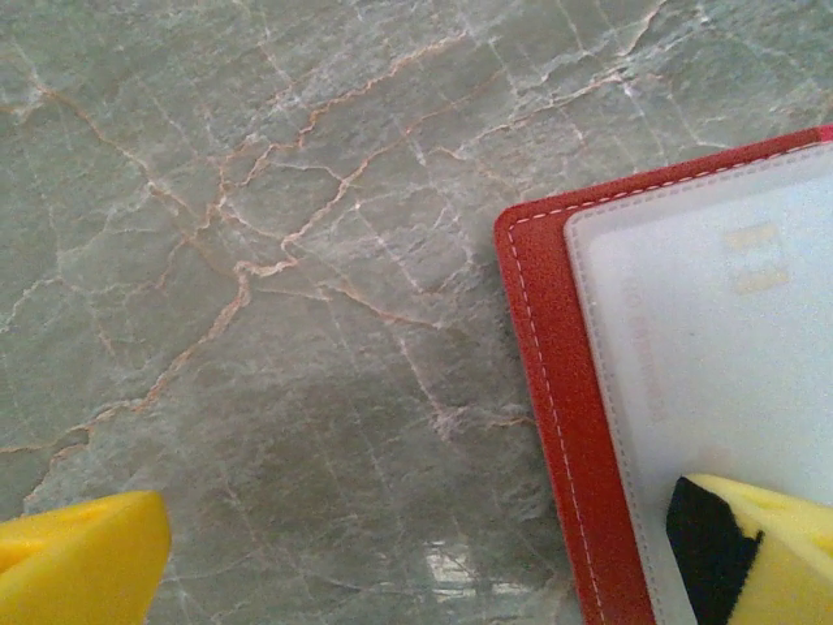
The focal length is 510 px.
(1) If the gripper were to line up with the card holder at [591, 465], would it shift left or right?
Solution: Right
